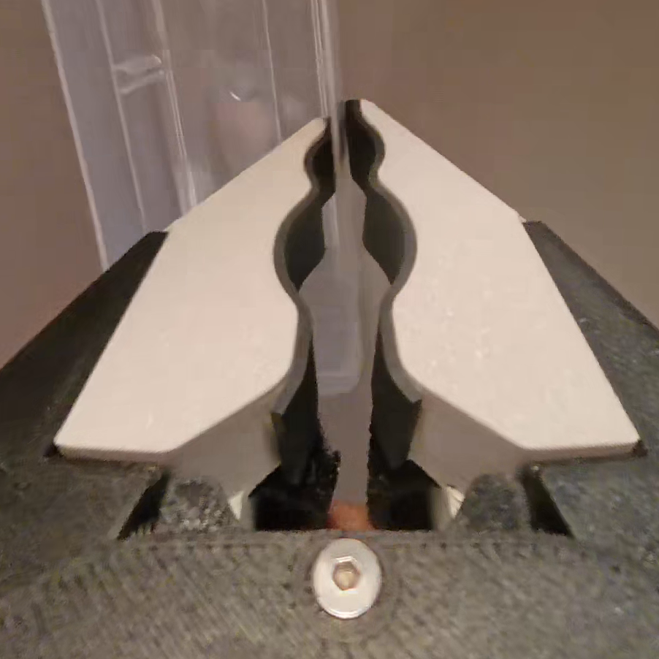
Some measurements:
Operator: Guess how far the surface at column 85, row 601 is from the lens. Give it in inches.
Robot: about 2.2 inches
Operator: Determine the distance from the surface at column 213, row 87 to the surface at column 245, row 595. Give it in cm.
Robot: about 14.2 centimetres
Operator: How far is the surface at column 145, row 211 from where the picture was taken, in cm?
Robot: about 16.6 centimetres
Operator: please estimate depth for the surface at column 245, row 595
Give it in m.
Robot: about 0.057 metres
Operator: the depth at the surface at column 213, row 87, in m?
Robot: about 0.161 metres
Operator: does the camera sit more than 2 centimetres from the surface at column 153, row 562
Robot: yes
